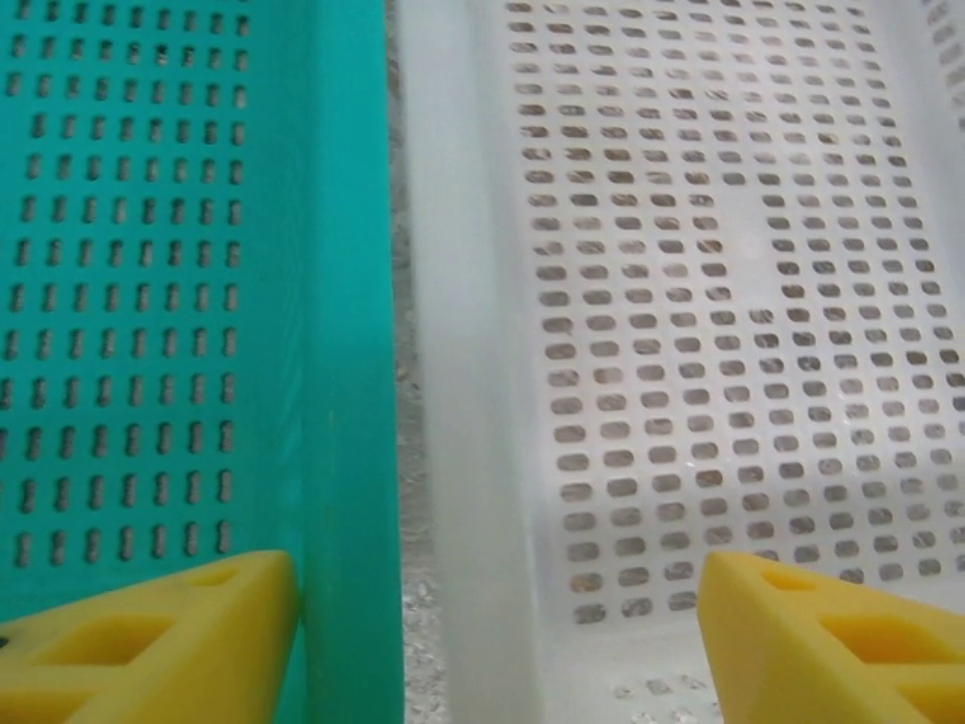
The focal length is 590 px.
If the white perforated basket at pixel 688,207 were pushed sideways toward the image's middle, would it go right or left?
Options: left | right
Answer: left
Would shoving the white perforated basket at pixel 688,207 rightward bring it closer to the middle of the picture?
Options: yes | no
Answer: no
